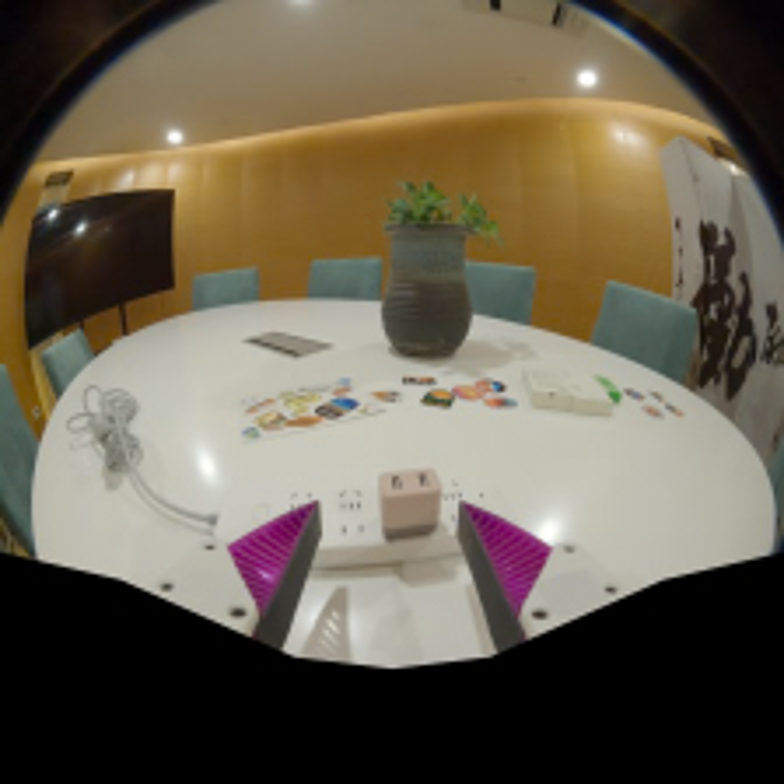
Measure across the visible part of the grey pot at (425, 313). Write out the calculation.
Actual span ≈ 15.6 cm
Edge pixels: (390, 290), (467, 290)
Apparent span = 467 - 390 = 77 px
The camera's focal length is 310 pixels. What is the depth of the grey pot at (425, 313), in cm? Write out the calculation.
Depth = focal length · actual span / apparent span = 310 · 15.6 / 77 = 62.8 cm
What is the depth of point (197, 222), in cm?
239.8
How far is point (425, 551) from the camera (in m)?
0.204
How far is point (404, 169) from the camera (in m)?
2.426
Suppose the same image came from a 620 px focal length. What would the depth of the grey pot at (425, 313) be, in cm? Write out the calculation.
Depth = focal length · actual span / apparent span = 620 · 15.6 / 77 = 125.6 cm
